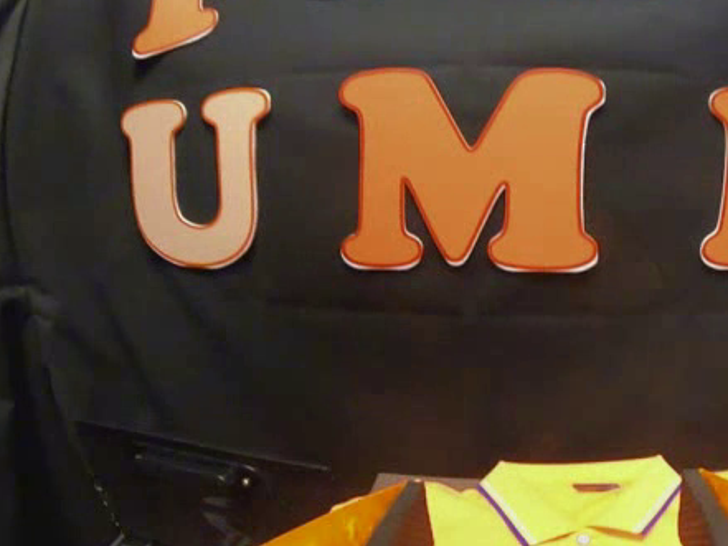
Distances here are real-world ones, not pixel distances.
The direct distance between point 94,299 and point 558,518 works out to 93.9 cm.
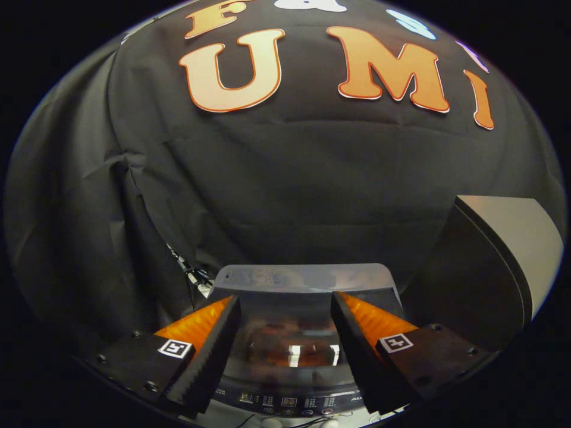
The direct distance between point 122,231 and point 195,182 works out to 32.3 cm.
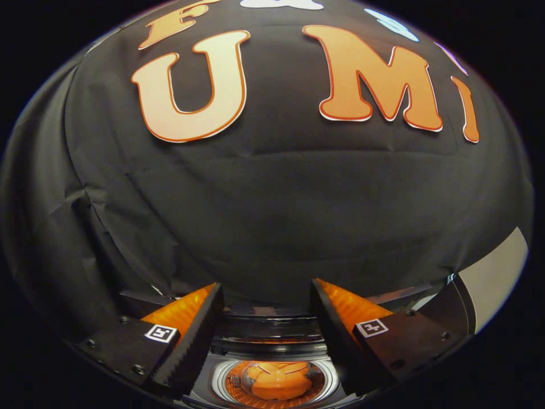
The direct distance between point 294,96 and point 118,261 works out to 73.5 cm.
